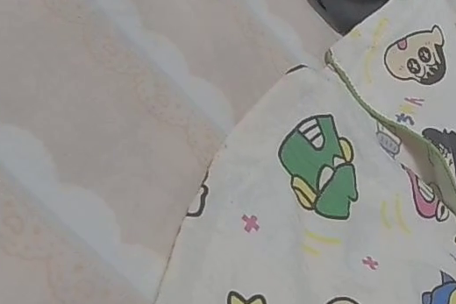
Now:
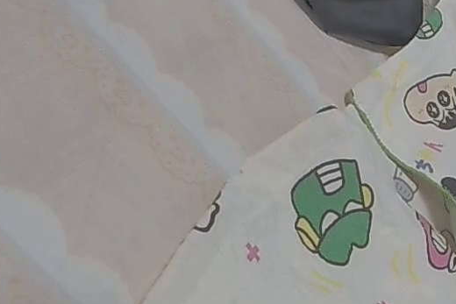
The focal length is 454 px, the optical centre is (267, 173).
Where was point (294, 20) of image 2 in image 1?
[309, 21]
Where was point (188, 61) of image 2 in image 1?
[217, 65]
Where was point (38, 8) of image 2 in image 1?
[80, 20]
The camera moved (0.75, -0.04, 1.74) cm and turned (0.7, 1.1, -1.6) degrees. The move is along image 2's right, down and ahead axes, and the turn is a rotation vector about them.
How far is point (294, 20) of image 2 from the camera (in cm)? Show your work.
In image 1: (309, 21)
Lens distortion: too large to triangulate
Estimated depth ≈ 24.4 cm
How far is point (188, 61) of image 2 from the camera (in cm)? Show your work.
In image 1: (217, 65)
Lens distortion: small
With the camera's turn undone = (217, 65) rotated by (-0.7, -1.1, 1.6) degrees = (211, 69)
Disparity in x = 211 - 188 = 23 px
Pixels from centre = 211 - 267 = -56 px
Depth = (focal length × move right - pixels from centre × move ahead) / disparity = (454 × 0.75 - (-56) × 1.74) / 23 = (340.5 - (-97.44)) / 23 = 437.94 / 23 = 19.0 cm
